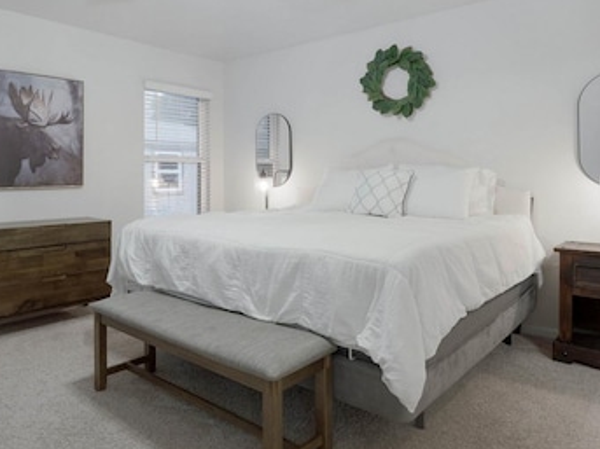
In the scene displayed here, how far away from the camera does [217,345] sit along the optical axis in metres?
1.94

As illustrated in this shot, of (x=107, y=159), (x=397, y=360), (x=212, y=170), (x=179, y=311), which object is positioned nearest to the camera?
(x=397, y=360)

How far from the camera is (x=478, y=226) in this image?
298 centimetres

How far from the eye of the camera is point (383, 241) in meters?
2.31

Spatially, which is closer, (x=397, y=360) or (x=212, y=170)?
(x=397, y=360)

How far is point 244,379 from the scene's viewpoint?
1859 millimetres

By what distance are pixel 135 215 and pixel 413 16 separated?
307 centimetres

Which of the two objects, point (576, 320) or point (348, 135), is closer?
point (576, 320)

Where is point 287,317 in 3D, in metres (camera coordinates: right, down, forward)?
(-0.07, 0.40, 2.17)

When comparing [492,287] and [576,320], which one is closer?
[492,287]

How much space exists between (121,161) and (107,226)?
0.86 meters

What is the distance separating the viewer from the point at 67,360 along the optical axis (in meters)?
2.88

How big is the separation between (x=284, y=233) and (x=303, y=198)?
2.22 m

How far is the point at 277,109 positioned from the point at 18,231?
277cm

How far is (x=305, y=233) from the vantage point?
103 inches

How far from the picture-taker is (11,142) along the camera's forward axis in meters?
3.40

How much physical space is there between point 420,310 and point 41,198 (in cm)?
314

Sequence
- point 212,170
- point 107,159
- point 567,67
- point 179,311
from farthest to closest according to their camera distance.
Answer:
point 212,170 → point 107,159 → point 567,67 → point 179,311

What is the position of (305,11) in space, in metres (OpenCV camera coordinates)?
(0.03, -1.81, 3.87)

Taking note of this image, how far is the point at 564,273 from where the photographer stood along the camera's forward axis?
10.4 ft

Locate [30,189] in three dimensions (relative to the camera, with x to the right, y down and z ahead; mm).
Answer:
(-2189, -280, 3594)

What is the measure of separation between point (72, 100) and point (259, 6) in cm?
178

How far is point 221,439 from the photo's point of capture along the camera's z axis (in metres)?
2.17
